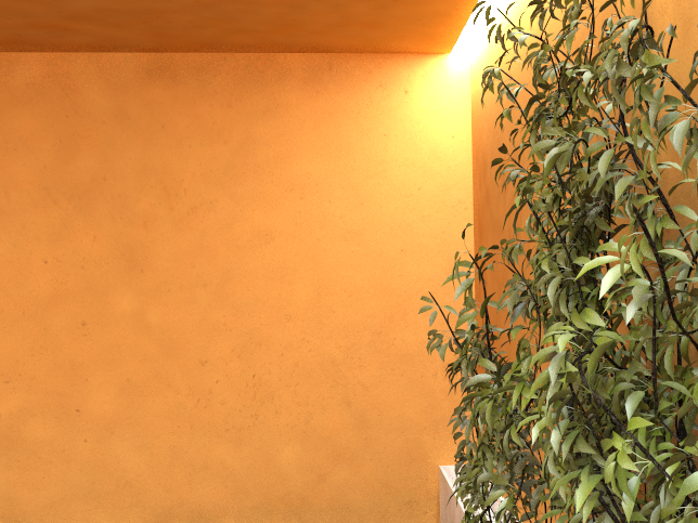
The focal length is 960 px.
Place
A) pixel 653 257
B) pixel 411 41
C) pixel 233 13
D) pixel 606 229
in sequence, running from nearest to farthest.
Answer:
pixel 653 257 < pixel 606 229 < pixel 233 13 < pixel 411 41

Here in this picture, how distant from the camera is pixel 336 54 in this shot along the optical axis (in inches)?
238

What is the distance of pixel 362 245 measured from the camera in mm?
6026

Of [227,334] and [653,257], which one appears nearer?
[653,257]

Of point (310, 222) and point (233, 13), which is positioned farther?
point (310, 222)

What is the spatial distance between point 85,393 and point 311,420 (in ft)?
4.52

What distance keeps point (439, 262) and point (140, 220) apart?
73.1 inches

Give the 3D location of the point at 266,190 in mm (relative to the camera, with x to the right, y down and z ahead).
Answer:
(-509, -443, 6021)

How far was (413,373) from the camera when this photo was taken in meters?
6.02

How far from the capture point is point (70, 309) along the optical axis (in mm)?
5997

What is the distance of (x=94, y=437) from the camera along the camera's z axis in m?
5.99

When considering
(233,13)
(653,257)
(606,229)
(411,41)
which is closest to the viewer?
(653,257)

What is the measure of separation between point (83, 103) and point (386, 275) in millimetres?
2117

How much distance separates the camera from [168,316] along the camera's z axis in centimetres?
600

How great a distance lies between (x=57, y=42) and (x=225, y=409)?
2.39 metres

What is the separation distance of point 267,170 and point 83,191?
111 cm

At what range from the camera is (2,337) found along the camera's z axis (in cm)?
599

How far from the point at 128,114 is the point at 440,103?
1920mm

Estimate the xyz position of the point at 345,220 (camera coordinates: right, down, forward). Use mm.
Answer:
(-21, -257, 6025)

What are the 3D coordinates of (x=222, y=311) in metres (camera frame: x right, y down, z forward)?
(-0.77, 0.31, 6.01)

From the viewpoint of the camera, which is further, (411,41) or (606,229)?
(411,41)

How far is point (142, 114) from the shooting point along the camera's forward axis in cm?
602

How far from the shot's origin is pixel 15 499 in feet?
19.6
